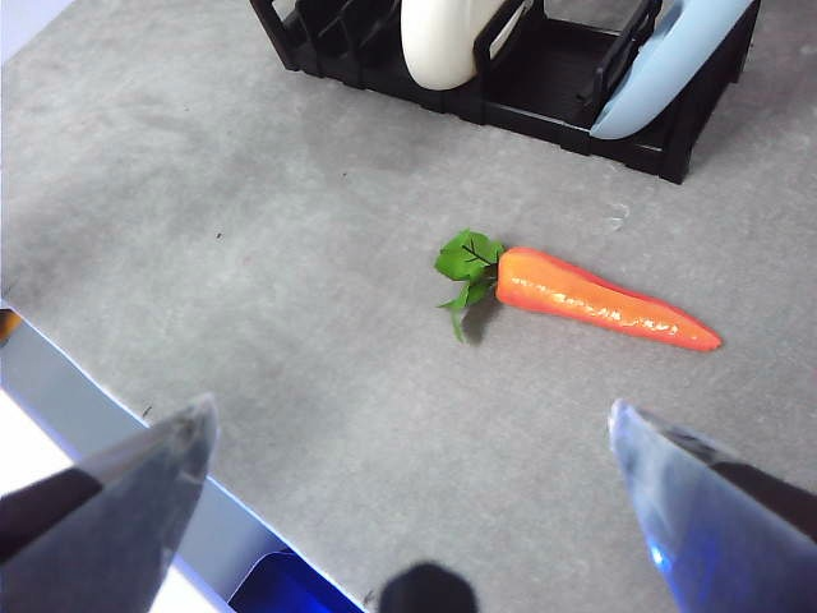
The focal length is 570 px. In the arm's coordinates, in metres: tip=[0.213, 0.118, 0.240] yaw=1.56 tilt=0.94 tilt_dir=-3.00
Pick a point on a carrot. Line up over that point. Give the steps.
Carrot: at (531, 280)
Going straight down, the gripper lands at: (494, 564)
Gap right in the image ≈ 0.037 m
Gap up in the image ≈ 0.161 m
Image right, in the arm's axes = (cos(yaw), sin(yaw)) = (cos(1.56), sin(1.56)) = (0.011, 1.000)
Image up, in the arm's axes = (-sin(yaw), cos(yaw)) = (-1.000, 0.011)
Move = gap right · image right + gap up · image up = 0.037 · (0.011, 1.000) + 0.161 · (-1.000, 0.011) = (-0.161, 0.039) m
Target = tip + move = (0.213, 0.118) + (-0.161, 0.039) = (0.052, 0.157) m
Length of the move = √((-0.161)² + 0.039²) = 0.166 m
Lined up to begin with (within 0.02 m)? 0.166 ≥ 0.02, so no
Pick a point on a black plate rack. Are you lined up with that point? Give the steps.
Black plate rack: at (557, 70)
Going straight down, the gripper lands at: (494, 564)
Gap right in the image ≈ 0.078 m
Gap up in the image ≈ 0.376 m
Image right, in the arm's axes = (cos(yaw), sin(yaw)) = (cos(1.56), sin(1.56)) = (0.011, 1.000)
Image up, in the arm's axes = (-sin(yaw), cos(yaw)) = (-1.000, 0.011)
Move = gap right · image right + gap up · image up = 0.078 · (0.011, 1.000) + 0.376 · (-1.000, 0.011) = (-0.375, 0.082) m
Target = tip + move = (0.213, 0.118) + (-0.375, 0.082) = (-0.162, 0.200) m
Length of the move = √((-0.375)² + 0.082²) = 0.384 m
Lined up (within 0.02 m)? 0.384 ≥ 0.02, so no
